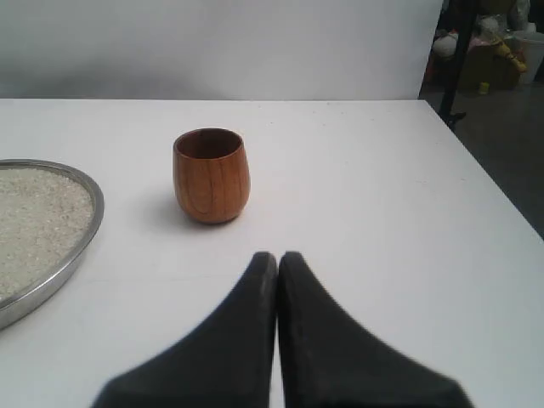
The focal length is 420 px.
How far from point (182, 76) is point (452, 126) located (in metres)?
0.489

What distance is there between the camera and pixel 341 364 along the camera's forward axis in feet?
0.210

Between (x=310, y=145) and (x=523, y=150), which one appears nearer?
(x=310, y=145)

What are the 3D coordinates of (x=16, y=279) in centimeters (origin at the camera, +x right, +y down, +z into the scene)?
(-19.8, 7.2, 33.0)

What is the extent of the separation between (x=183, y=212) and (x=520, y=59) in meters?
3.006

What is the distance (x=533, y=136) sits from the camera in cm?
224.9

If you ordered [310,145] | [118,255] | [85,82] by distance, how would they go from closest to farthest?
[118,255], [310,145], [85,82]

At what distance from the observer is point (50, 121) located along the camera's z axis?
0.623m

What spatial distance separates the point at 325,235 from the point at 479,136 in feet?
6.991

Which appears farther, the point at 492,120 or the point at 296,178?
the point at 492,120

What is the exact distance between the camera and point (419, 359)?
300 mm

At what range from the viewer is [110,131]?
0.596 metres

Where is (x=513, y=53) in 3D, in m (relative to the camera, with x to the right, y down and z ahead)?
(1.568, -0.869, 2.735)

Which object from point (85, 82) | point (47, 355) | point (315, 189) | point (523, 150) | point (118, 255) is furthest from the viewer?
point (523, 150)

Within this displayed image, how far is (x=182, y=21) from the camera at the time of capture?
2.155ft

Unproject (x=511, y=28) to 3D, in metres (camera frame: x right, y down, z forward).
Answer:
(1.668, -1.106, 2.939)

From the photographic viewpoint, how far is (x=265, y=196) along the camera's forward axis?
0.467 meters

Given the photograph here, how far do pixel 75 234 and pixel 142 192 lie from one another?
0.380 ft

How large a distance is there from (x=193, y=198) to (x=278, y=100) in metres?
0.369

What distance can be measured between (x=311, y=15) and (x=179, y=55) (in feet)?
0.723

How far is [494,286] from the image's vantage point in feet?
1.185

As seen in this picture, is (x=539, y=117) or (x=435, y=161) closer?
(x=435, y=161)

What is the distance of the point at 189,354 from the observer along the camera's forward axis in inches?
2.63
